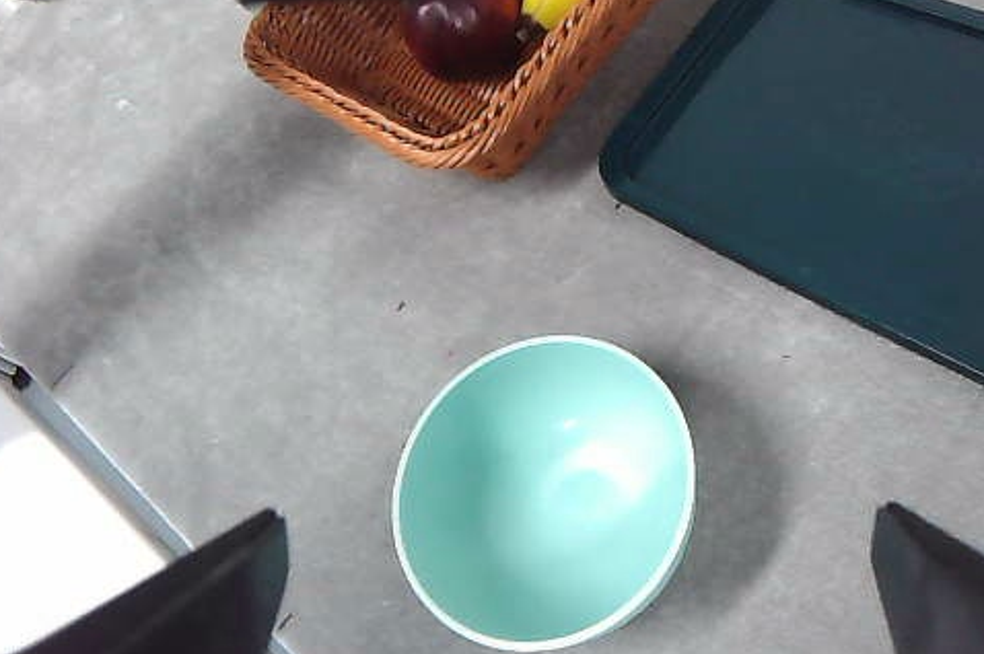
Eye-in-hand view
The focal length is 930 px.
1. Estimate the left/right move needed to align the gripper with the dark tray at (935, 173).
(1) right: 6.1 in
(2) left: 6.1 in
1
2. What's the approach distance from the fingertips to the teal bowl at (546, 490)?
(1) 26.7 in
(2) 5.7 in
(3) 16.0 in
(4) 9.5 in
4
3. In the approach direction, what's the distance between the fingertips and the dark tray?
(1) 24.6 in
(2) 11.7 in
2
4. The teal bowl sideways from the fingers: how far, in inches?
Left: 0.6 in.
